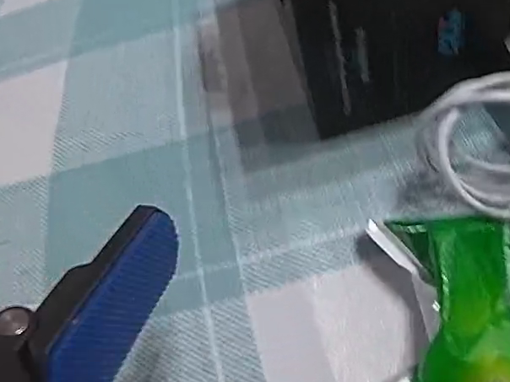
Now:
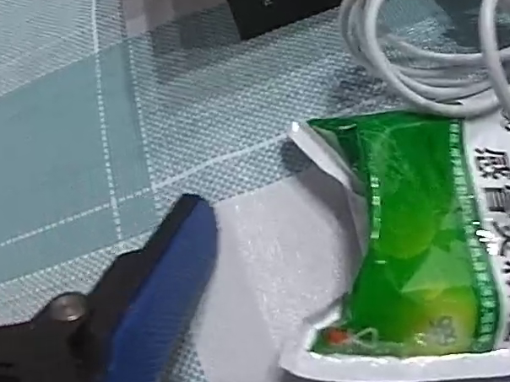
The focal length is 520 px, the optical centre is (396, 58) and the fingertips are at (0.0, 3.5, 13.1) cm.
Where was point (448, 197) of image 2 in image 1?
[501, 286]
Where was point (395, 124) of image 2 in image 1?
[460, 227]
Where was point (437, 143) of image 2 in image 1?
[493, 242]
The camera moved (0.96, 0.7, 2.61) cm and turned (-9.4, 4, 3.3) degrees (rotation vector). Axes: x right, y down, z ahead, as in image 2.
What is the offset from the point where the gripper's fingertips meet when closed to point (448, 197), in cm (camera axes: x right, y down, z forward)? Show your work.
In image 1: (501, 286)
Lens distortion: too large to triangulate
Depth ≈ 11.1 cm
Right of the camera = (x - centre x) * depth / focal length = (448 - 396) * 11.1 / 520 = 1.1 cm
Down from the camera = (y - centre y) * depth / focal length = (197 - 58) * 11.1 / 520 = 3.0 cm
Offset = (right, down, depth) - fingertips = (1.1, 3.0, 11.1) - (0.0, 3.5, 13.1) = (1.1, -0.5, -2.0) cm
Is that point where the fingertips would close? yes
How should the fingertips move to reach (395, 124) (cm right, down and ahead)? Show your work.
In image 1: (460, 227)
Lens distortion: too large to triangulate
Depth ≈ 12.0 cm
Right of the camera = (x - centre x) * depth / focal length = (395 - 396) * 12.0 / 520 = 0.0 cm
Down from the camera = (y - centre y) * depth / focal length = (124 - 58) * 12.0 / 520 = 1.5 cm
Offset = (right, down, depth) - fingertips = (0.0, 1.5, 12.0) - (0.0, 3.5, 13.1) = (0.0, -2.0, -1.1) cm
Is that point where the fingertips would close? no
